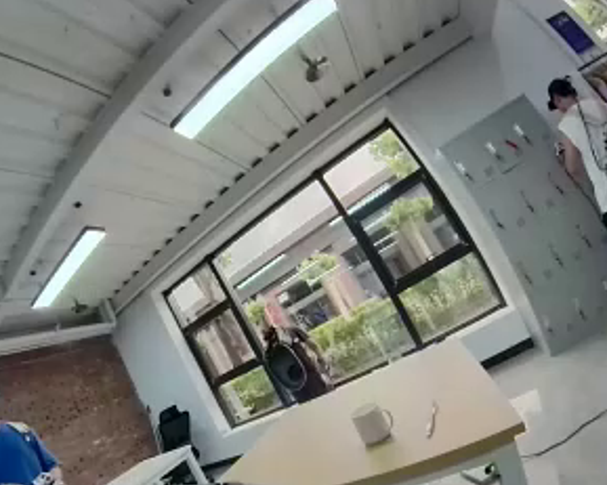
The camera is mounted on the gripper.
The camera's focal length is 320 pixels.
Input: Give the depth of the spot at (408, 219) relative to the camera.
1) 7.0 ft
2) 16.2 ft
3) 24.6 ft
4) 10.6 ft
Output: 4
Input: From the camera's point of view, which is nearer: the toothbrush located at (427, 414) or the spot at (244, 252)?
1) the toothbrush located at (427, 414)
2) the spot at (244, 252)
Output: 1
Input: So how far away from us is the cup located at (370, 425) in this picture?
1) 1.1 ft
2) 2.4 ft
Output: 2
